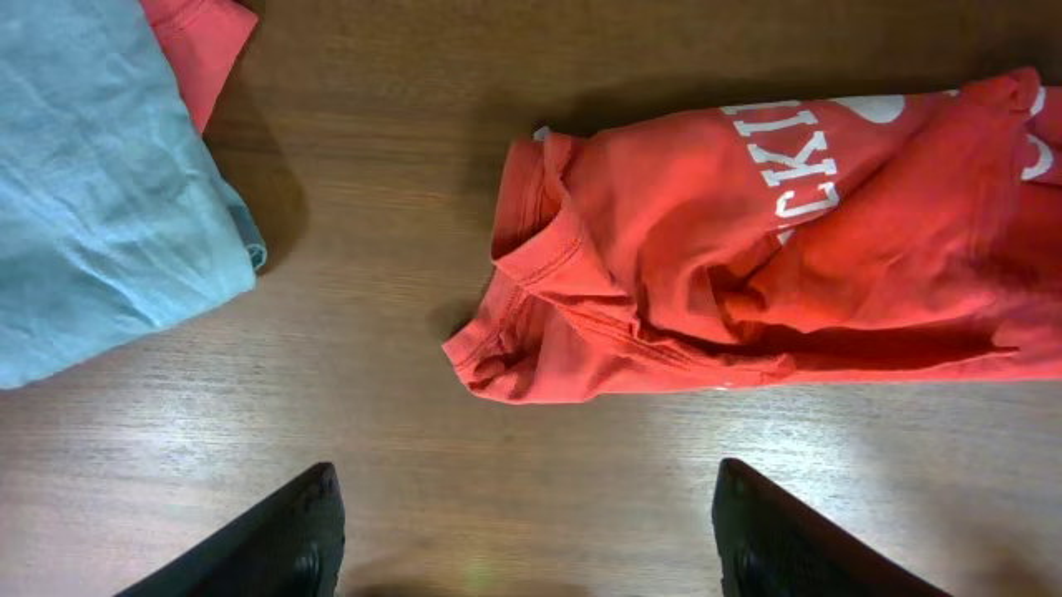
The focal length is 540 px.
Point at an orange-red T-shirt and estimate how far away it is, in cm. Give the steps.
Location: (780, 241)
Edges: (747, 107), (761, 384)
Apparent span = √((761 − 747)² + (384 − 107)²) = 277 px
Physical span ≈ 15.0 cm
Distance from the camera = focal length × physical span ÷ apparent span = 540 × 15.0 ÷ 277 = 29.2 cm
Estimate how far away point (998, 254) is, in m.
0.289
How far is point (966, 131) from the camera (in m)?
0.263
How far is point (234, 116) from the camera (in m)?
0.282
